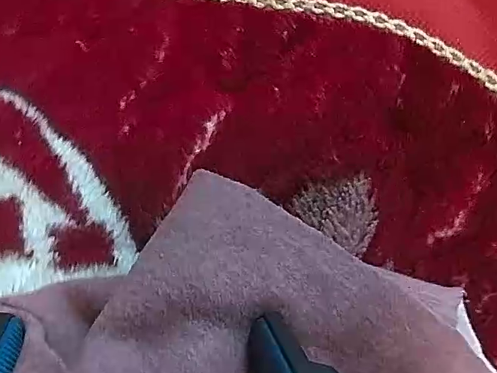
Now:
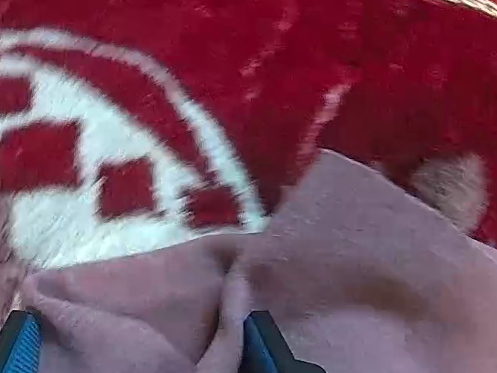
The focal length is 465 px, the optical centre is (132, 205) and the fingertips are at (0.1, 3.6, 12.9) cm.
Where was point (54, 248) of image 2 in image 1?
out of view
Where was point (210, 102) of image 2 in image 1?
[83, 137]
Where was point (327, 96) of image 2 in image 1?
[204, 124]
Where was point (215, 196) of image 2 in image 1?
[85, 234]
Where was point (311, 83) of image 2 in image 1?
[188, 112]
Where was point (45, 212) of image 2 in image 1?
out of view
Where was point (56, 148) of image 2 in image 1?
out of view
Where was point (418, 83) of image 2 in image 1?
[300, 105]
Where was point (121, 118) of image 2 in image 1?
out of view
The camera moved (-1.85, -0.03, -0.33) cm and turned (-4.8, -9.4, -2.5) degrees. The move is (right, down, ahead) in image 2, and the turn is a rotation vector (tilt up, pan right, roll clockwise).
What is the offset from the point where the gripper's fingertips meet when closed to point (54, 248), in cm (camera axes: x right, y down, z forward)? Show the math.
Match in image 1: out of view, so can't triangulate
Depth ≈ 14.2 cm
Right of the camera = (x − centre x) × depth / focal length = (54 − 132) × 14.2 / 465 = -2.4 cm
Down from the camera = (y − centre y) × depth / focal length = (248 − 205) × 14.2 / 465 = 1.3 cm
From the fingertips = (right, down, depth) − fingertips = (-2.4, 1.3, 14.2) − (0.1, 3.6, 12.9) = (-2.5, -2.3, 1.3) cm
Would closing now pinch that exact spot? no
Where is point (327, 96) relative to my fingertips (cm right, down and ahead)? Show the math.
Match in image 1: (204, 124)
Lens distortion: too large to triangulate
Depth ≈ 15.8 cm
Right of the camera ≈ 7.2 cm
Down from the camera ≈ -4.1 cm
From the fingertips = (right, down, depth) − fingertips = (7.2, -4.1, 15.8) − (0.1, 3.6, 12.9) = (7.1, -7.7, 2.9) cm
Would closing now pinch that exact spot? no
